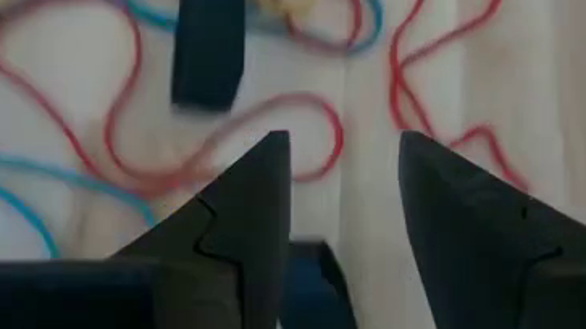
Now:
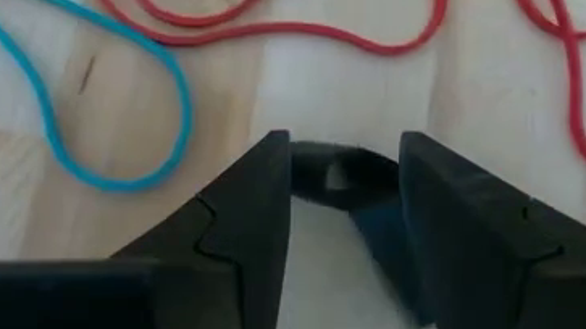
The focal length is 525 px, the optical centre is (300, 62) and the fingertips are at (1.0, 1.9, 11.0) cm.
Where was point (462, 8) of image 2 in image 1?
[357, 138]
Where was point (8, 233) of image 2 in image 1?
out of view
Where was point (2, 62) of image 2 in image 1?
[20, 224]
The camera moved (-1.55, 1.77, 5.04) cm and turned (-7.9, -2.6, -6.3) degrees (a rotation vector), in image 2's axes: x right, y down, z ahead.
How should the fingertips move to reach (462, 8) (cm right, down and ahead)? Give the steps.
Match in image 1: (357, 138)
Lens distortion: small
Without the rotation = (357, 138) rotated by (7.9, 2.6, 6.3) degrees = (376, 72)
Shift in x = 376 - 462 = -86 px
Pixels from centre = 376 - 300 = 76 px
Depth = (focal length * move right - pixels from centre * move ahead) / shift = (525 * (-1.55) - 76 * 5.04) / (-86) = (-813.75 - 383.04) / (-86) = -1196.79 / (-86) = 13.9 cm
Right of the camera = (x - centre x) * depth / focal length = (462 - 300) * 13.9 / 525 = 4.3 cm
Down from the camera = (y - centre y) * depth / focal length = (8 - 62) * 13.9 / 525 = -1.4 cm
From the fingertips = (right, down, depth) - fingertips = (4.3, -1.4, 13.9) - (1.0, 1.9, 11.0) = (3.3, -3.3, 2.9) cm
Would closing now pinch that exact spot? no
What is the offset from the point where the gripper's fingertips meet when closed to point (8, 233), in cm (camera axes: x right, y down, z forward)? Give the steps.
Match in image 1: out of view, so can't triangulate
Depth by eye ≈ 11.0 cm
Right of the camera = (x - centre x) * depth / focal length = (8 - 300) * 11.0 / 525 = -6.1 cm
Down from the camera = (y - centre y) * depth / focal length = (233 - 62) * 11.0 / 525 = 3.6 cm
From the fingertips = (right, down, depth) - fingertips = (-6.1, 3.6, 11.0) - (1.0, 1.9, 11.0) = (-7.1, 1.7, 0.0) cm
Would closing now pinch that exact spot? no
